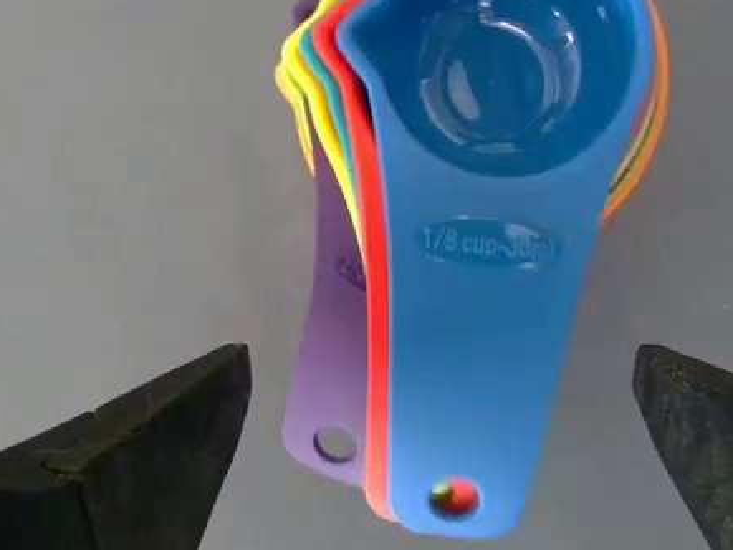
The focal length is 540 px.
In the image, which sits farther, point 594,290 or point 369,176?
point 594,290

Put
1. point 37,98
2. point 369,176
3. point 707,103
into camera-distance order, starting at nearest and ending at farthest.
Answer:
point 369,176 < point 707,103 < point 37,98

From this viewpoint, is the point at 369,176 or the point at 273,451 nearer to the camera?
the point at 369,176

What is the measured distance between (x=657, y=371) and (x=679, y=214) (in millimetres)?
92

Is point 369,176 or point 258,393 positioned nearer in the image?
point 369,176

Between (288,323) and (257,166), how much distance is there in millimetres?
55

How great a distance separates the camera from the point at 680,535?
0.572 feet

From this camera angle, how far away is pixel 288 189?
18.4 cm

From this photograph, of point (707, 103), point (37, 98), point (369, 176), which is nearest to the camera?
point (369, 176)

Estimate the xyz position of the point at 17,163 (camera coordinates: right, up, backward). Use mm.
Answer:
(-126, 40, -200)

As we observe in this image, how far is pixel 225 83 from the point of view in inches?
7.32

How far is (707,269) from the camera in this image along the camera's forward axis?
0.166 metres

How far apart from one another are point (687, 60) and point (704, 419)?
0.128 meters

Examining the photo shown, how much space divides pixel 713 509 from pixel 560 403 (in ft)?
0.304

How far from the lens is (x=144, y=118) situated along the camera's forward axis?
7.52 inches

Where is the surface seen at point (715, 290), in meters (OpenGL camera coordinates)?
(0.113, -0.005, -0.166)

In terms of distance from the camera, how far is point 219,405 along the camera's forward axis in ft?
0.307

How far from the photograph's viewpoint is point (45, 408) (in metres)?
0.201

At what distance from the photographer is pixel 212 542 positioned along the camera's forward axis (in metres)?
0.197

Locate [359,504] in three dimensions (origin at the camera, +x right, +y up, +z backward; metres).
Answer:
(-0.002, -0.081, -0.189)

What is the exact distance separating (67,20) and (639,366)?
215mm

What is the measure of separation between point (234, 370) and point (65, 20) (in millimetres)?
167

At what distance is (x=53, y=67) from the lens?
197 millimetres
